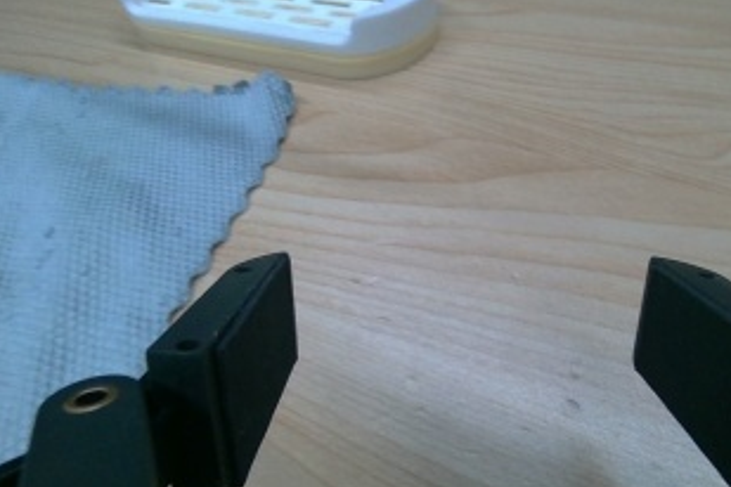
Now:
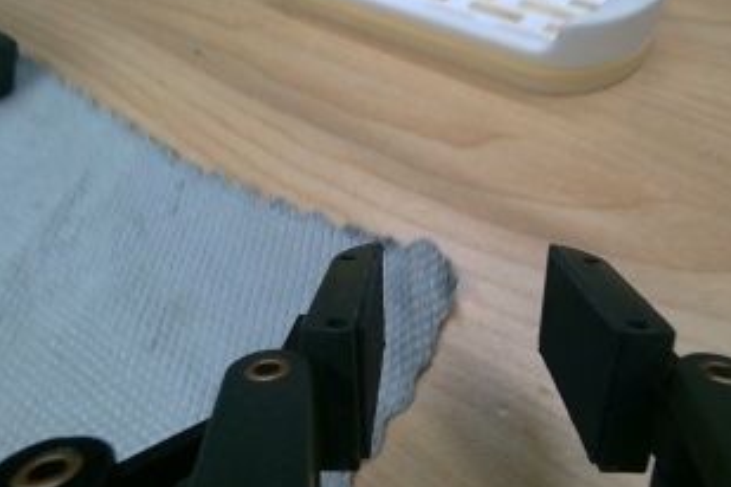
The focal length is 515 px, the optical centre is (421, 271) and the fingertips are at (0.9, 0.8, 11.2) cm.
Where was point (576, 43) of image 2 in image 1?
[367, 33]
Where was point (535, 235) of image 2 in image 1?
[348, 177]
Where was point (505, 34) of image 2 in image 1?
[316, 35]
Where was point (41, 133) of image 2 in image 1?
out of view
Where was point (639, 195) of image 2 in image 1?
[429, 137]
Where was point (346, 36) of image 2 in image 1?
[193, 59]
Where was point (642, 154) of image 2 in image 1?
[431, 110]
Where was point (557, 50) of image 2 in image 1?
[354, 40]
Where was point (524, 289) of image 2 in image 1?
[345, 215]
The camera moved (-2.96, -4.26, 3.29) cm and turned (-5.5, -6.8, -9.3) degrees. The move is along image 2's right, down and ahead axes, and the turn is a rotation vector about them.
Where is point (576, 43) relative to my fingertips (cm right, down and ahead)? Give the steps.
Same point in image 1: (367, 33)
Lens distortion: small
With the camera's turn undone = (367, 33) rotated by (5.5, 6.8, 9.3) degrees = (472, -30)
Disparity in x = 472 − 576 = -104 px
Pixels from centre = 472 − 421 = 51 px
Depth = (focal length × move right − pixels from centre × move ahead) ÷ disparity = (515 × (-2.96) − 51 × 3.29) ÷ (-104) = (-1524.4 − 167.79) ÷ (-104) = -1692.19 ÷ (-104) = 16.3 cm
Right of the camera = (x − centre x) × depth ÷ focal length = (576 − 421) × 16.3 ÷ 515 = 4.9 cm
Down from the camera = (y − centre y) × depth ÷ focal length = (43 − 271) × 16.3 ÷ 515 = -7.2 cm
Offset = (right, down, depth) − fingertips = (4.9, -7.2, 16.3) − (0.9, 0.8, 11.2) = (4.0, -8.0, 5.1) cm
If I closed now, would that point be between the fingertips? no
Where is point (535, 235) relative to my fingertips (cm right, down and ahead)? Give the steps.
Same point in image 1: (348, 177)
Lens distortion: small
With the camera's turn undone = (348, 177) rotated by (5.5, 6.8, 9.3) degrees = (429, 120)
Disparity in y = 120 − 235 = -115 px
Pixels from centre = 120 − 271 = -151 px
Depth = (focal length × move down − pixels from centre × move ahead) ÷ disparity = (515 × (-4.26) − (-151) × 3.29) ÷ (-115) = (-2193.9 − (-496.79)) ÷ (-115) = -1697.11 ÷ (-115) = 14.8 cm
Right of the camera = (x − centre x) × depth ÷ focal length = (535 − 421) × 14.8 ÷ 515 = 3.3 cm
Down from the camera = (y − centre y) × depth ÷ focal length = (235 − 271) × 14.8 ÷ 515 = -1.0 cm
Offset = (right, down, depth) − fingertips = (3.3, -1.0, 14.8) − (0.9, 0.8, 11.2) = (2.4, -1.8, 3.6) cm
If I closed now, would that point be between the fingertips? no
